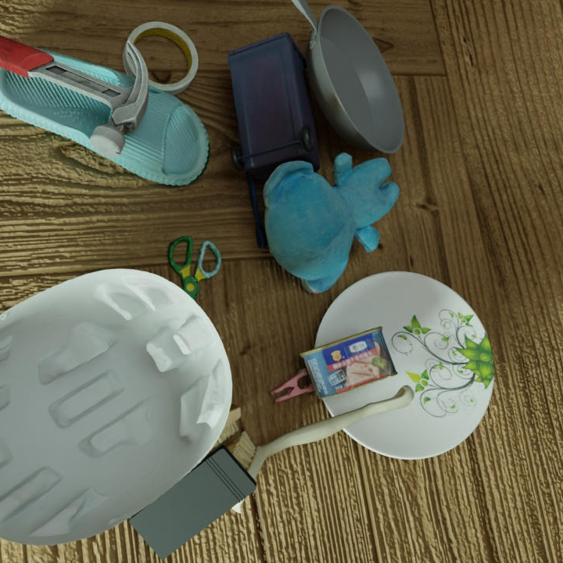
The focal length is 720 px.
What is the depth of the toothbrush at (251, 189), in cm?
90.3
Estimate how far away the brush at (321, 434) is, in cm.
81.8
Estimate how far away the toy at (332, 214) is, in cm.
87.2
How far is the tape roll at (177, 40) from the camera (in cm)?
89.7
